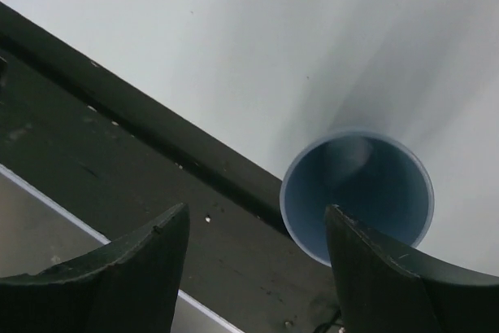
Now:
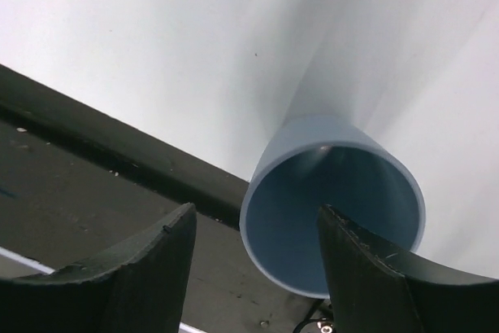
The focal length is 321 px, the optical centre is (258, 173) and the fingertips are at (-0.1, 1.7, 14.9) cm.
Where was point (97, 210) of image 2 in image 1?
[159, 196]
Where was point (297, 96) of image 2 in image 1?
[339, 110]
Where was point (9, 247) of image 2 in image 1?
[84, 220]
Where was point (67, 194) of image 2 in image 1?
[139, 180]
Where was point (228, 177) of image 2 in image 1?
[273, 179]
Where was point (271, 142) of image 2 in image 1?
[311, 146]
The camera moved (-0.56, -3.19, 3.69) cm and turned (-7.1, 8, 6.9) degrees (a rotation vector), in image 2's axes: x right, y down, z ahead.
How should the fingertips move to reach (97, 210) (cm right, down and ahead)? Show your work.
Same point in image 1: (159, 196)
Lens distortion: small
Without the rotation = (159, 196) rotated by (7.1, -8, -6.9) degrees = (109, 171)
Shift in y = 171 - 210 = -39 px
Pixels from centre = 171 - 173 = -2 px
Depth = (focal length * move down - pixels from centre * move ahead) / shift = (321 * (-3.19) - (-2) * 3.69) / (-39) = (-1023.99 - (-7.38)) / (-39) = -1016.61 / (-39) = 26.1 cm
Right of the camera = (x - centre x) * depth / focal length = (97 - 258) * 26.1 / 321 = -13.1 cm
Down from the camera = (y - centre y) * depth / focal length = (210 - 173) * 26.1 / 321 = 3.0 cm
From the fingertips = (right, down, depth) - fingertips = (-13.1, 3.0, 26.1) - (-0.1, 1.7, 14.9) = (-13.0, 1.3, 11.2) cm
If I closed now, would that point be between the fingertips? no
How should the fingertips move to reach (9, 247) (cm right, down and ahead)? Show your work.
Same point in image 1: (84, 220)
Lens distortion: small
Without the rotation = (84, 220) rotated by (7.1, -8, -6.9) degrees = (30, 207)
Shift in y = 207 - 247 = -40 px
Pixels from centre = 207 - 173 = 34 px
Depth = (focal length * move down - pixels from centre * move ahead) / shift = (321 * (-3.19) - 34 * 3.69) / (-40) = (-1023.99 - 125.46) / (-40) = -1149.45 / (-40) = 28.7 cm
Right of the camera ≈ -22.6 cm
Down from the camera ≈ 6.7 cm
From the fingertips = (right, down, depth) - fingertips = (-22.6, 6.7, 28.7) - (-0.1, 1.7, 14.9) = (-22.5, 5.0, 13.8) cm
If I closed now, would that point be between the fingertips? no
